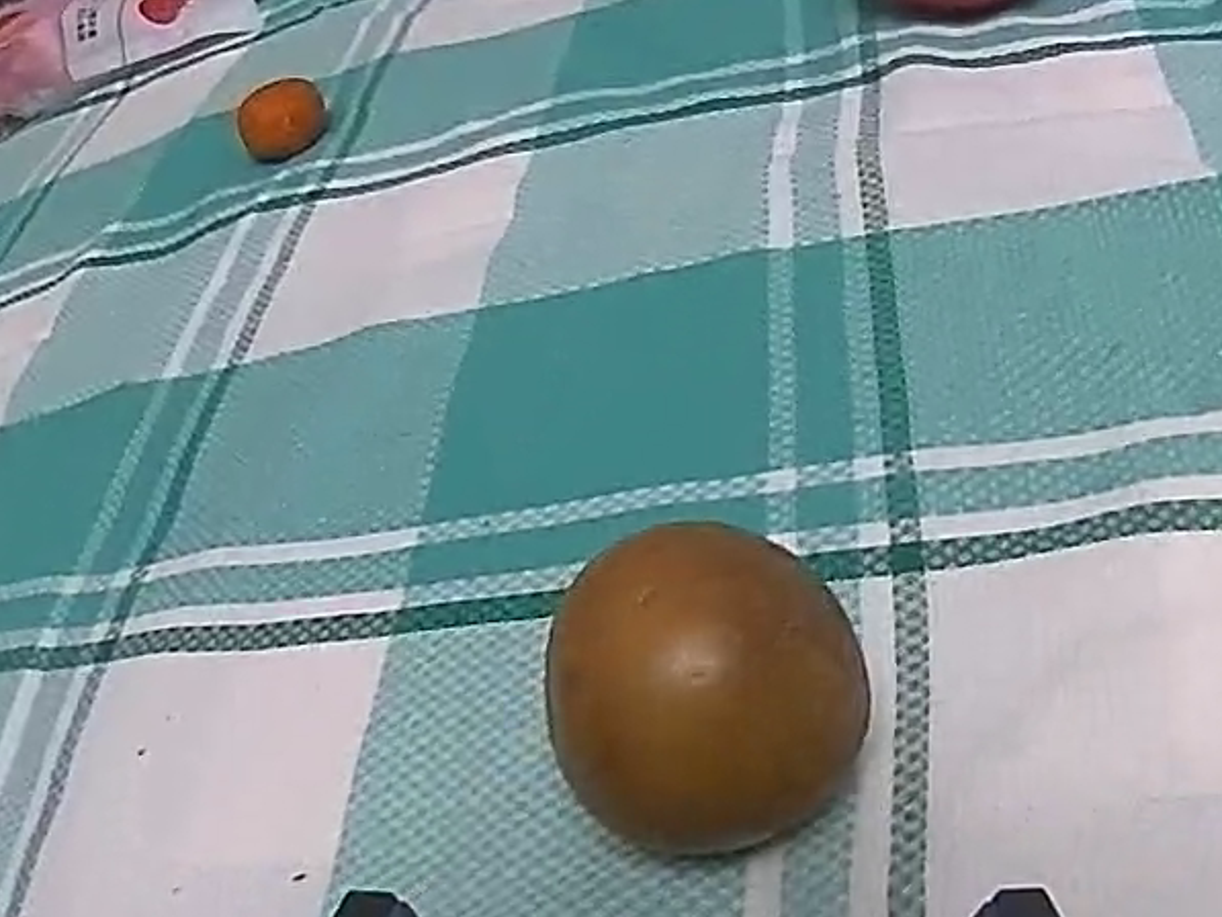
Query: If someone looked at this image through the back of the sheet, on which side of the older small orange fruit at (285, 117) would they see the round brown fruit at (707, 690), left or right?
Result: Left.
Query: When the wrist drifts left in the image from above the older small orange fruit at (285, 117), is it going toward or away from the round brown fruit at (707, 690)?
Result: Away from.
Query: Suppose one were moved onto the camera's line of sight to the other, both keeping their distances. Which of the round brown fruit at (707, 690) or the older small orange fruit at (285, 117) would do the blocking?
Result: The round brown fruit.
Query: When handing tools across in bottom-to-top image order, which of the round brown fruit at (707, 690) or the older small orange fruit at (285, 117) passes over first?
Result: The round brown fruit.
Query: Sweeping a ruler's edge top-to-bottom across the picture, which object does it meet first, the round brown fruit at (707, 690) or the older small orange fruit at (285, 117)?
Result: The older small orange fruit.
